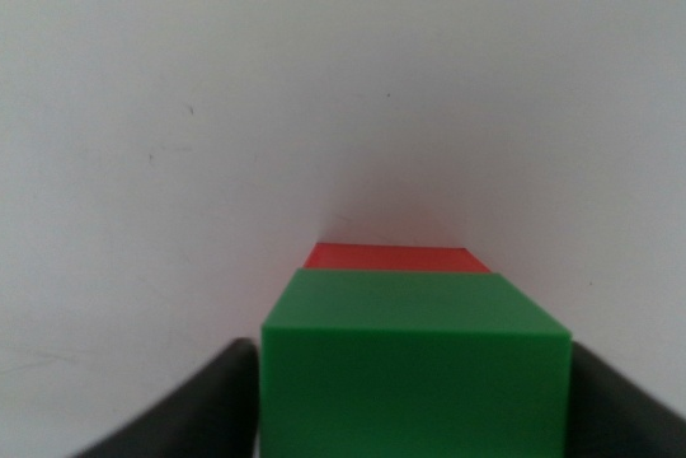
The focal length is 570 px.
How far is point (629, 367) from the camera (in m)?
0.187
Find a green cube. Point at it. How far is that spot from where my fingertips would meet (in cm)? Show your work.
Where the fingertips would meet: pixel (398, 387), depth ≈ 11.9 cm
Green cube: pixel (417, 358), depth ≈ 8.4 cm
Ahead = object depth - fingertip depth = 8.4 - 11.9 = -3.5 cm
Right of the fingertips ≈ 0.1 cm
Down from the fingertips ≈ -1.4 cm
Straight-line distance = √(ahead² + right² + down²) = √((-3.5)² + 0.1² + (-1.4)²) = 3.8 cm
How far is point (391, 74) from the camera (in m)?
0.176
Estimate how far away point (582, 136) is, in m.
0.179
